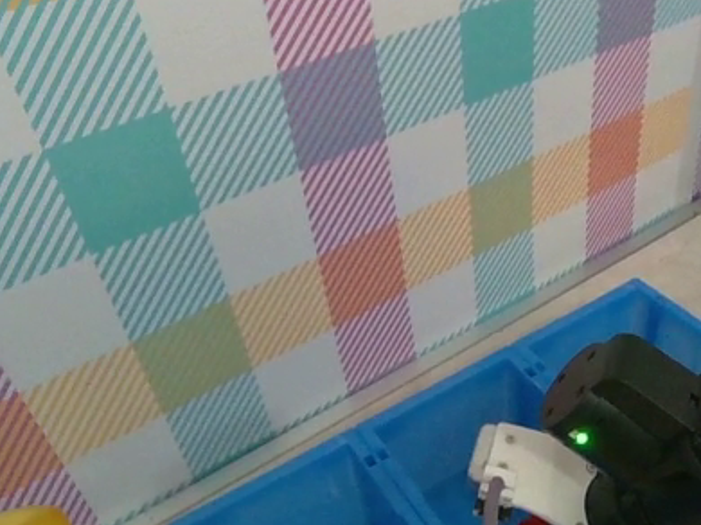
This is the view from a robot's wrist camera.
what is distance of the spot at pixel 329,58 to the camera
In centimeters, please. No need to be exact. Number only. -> 57
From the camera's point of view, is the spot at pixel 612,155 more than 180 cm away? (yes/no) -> No
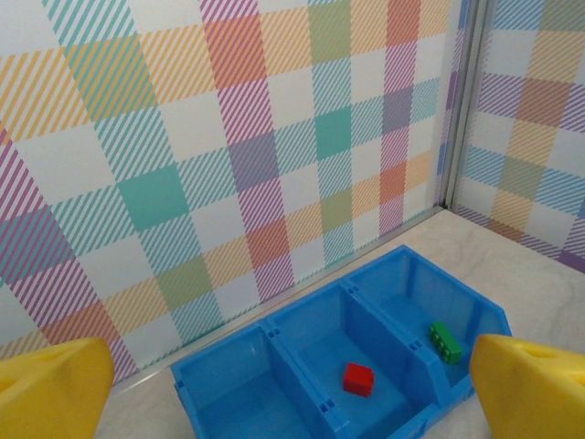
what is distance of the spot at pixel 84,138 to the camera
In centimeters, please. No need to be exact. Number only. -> 46
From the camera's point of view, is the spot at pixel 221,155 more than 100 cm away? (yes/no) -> No
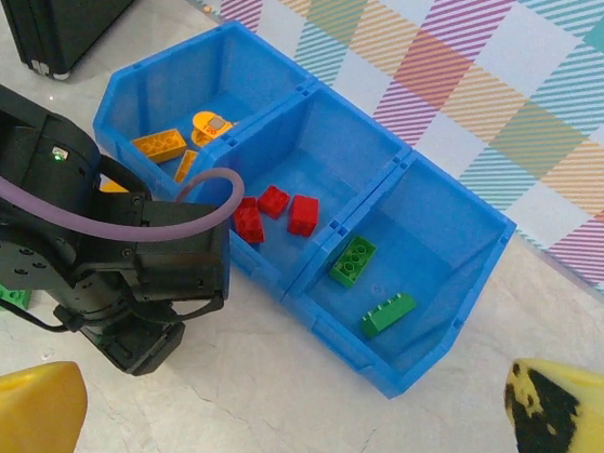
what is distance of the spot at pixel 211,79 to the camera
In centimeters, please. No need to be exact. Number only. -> 62
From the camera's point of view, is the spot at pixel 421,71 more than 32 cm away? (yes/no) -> Yes
